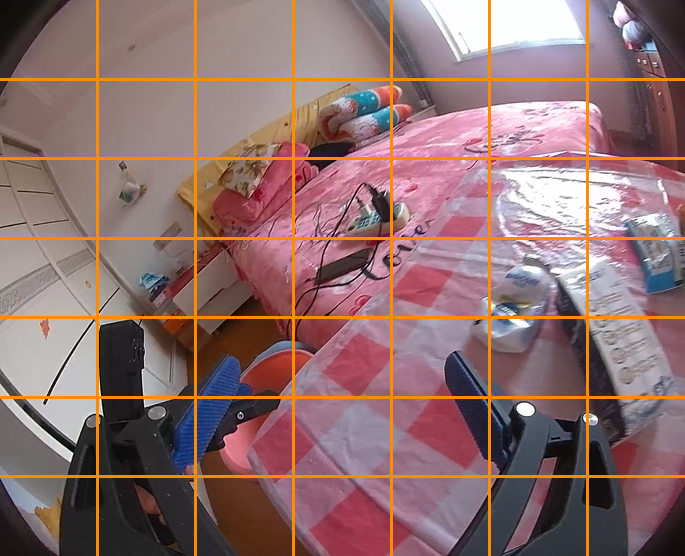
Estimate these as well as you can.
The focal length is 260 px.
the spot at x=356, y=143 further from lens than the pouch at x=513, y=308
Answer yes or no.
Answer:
yes
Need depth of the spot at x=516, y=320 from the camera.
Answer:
6.5 inches.
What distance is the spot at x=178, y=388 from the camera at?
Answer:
Somewhere near 53.3 inches.
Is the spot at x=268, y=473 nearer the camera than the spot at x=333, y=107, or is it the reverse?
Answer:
That would be the spot at x=268, y=473.
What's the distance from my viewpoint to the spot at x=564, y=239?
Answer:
Maybe 8.2 inches.
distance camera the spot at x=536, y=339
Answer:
Depth: 6.4 inches.
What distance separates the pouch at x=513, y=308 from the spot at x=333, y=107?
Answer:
Estimated: 79.9 inches.
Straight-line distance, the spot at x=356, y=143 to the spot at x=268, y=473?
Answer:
Straight line: 80.2 inches.
